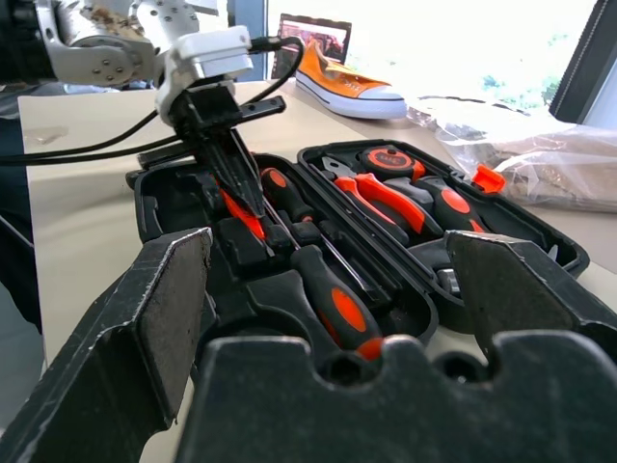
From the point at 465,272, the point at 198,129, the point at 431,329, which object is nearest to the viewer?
the point at 465,272

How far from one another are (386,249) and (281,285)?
3.23 inches

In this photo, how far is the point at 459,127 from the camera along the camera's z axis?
0.507 meters

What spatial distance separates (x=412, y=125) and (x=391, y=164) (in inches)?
9.27

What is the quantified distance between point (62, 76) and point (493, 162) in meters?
0.430

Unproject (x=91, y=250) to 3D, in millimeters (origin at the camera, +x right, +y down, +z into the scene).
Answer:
(-154, 14, 275)

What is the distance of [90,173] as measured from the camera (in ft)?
1.194

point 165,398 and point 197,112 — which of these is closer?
point 165,398

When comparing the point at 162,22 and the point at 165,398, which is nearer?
the point at 165,398

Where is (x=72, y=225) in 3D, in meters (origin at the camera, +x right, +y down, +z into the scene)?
(-0.181, -0.005, 0.297)

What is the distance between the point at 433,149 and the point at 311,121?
17.6 centimetres

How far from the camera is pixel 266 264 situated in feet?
0.829

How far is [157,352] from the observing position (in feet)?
0.207

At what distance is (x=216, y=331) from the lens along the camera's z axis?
0.671 feet

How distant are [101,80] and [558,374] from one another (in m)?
0.338

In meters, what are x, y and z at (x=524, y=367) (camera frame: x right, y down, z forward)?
(0.029, 0.018, 0.049)

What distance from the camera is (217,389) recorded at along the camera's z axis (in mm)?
48

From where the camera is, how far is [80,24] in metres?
0.265

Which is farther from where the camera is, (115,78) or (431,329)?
(115,78)

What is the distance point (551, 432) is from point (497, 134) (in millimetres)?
497

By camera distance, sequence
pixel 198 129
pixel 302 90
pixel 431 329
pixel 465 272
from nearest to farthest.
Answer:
1. pixel 465 272
2. pixel 431 329
3. pixel 198 129
4. pixel 302 90

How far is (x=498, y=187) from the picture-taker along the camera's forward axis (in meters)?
0.351

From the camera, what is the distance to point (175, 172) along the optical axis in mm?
322
